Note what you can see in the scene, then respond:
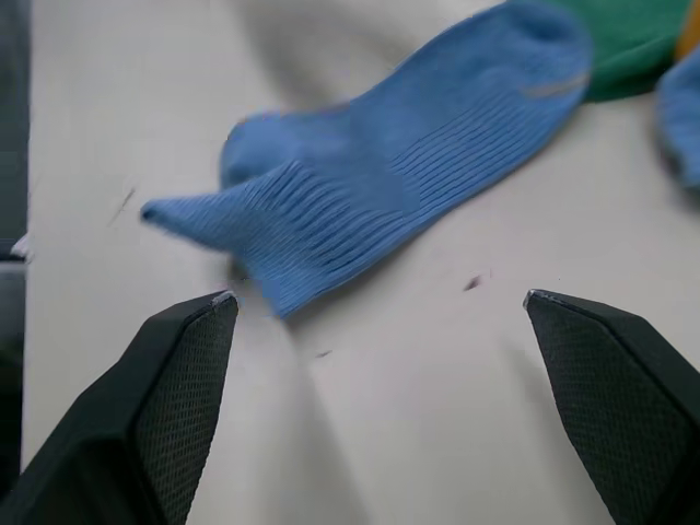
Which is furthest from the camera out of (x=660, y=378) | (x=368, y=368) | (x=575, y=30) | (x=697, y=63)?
(x=575, y=30)

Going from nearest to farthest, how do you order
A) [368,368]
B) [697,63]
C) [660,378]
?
[660,378], [368,368], [697,63]

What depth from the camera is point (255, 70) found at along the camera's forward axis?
226 millimetres

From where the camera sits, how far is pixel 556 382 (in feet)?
0.297

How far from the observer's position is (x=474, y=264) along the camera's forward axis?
0.160m

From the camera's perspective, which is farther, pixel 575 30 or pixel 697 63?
pixel 575 30

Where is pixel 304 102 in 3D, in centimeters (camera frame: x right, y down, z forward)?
(-2.2, -7.9, 21.1)

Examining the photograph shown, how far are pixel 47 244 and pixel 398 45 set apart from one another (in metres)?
0.195

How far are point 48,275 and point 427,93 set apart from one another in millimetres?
182

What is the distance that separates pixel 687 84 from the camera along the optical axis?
6.78 inches

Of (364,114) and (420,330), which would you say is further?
(364,114)

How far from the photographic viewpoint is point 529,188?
0.576 ft

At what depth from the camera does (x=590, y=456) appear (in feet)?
0.254

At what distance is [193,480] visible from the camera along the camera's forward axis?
2.88 inches

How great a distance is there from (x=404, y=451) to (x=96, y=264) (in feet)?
0.451

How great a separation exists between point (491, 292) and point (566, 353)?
0.225 ft

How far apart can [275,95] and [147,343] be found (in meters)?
0.175

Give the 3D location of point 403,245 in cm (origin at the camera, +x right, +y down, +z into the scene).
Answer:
(2.1, -0.6, 16.5)

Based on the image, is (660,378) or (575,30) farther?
(575,30)

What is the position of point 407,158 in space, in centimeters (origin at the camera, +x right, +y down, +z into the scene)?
(2.5, -4.4, 18.2)

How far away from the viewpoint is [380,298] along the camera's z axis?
155 millimetres

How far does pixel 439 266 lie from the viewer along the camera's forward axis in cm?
16.0

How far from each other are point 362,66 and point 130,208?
0.134 m
